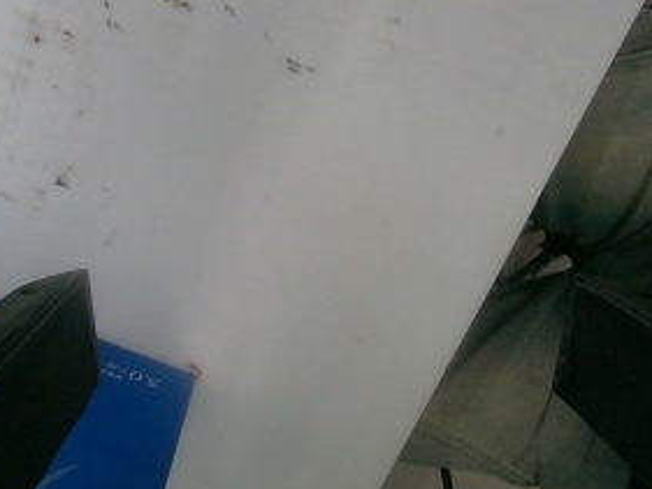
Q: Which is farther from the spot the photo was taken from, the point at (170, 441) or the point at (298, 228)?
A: The point at (298, 228) lies farther out.
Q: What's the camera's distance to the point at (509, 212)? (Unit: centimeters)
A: I'd estimate 31.1 cm.
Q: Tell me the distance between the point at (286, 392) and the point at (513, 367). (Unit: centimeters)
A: Best guess: 25.0 cm.
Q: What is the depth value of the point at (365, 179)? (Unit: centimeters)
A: Depth: 29.4 cm.
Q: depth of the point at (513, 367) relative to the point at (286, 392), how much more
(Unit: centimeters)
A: by 15.8 cm
